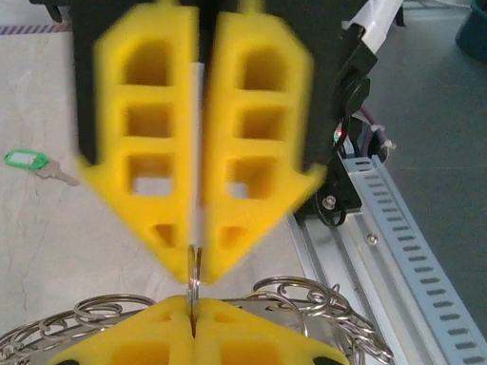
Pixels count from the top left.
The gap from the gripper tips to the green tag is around thirty-six centimetres.
